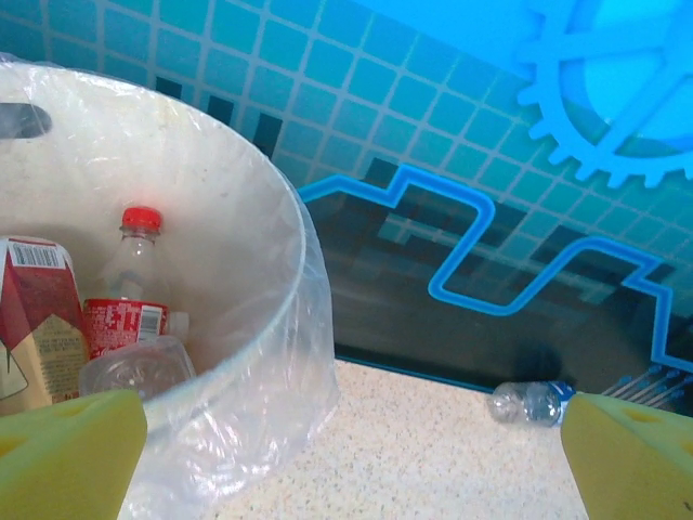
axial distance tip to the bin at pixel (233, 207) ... 25 centimetres
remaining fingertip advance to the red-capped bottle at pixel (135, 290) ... 22 centimetres
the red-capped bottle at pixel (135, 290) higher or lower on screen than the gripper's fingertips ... higher
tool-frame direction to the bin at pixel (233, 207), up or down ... down
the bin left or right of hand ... left
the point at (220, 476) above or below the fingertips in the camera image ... below
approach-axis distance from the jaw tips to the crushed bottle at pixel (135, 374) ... 11 centimetres
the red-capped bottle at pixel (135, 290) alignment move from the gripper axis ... left by 18 centimetres / down by 10 centimetres
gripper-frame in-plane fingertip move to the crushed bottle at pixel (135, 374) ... left by 12 centimetres / down by 9 centimetres
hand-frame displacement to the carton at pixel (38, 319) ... left by 20 centimetres / down by 8 centimetres / forward by 15 centimetres
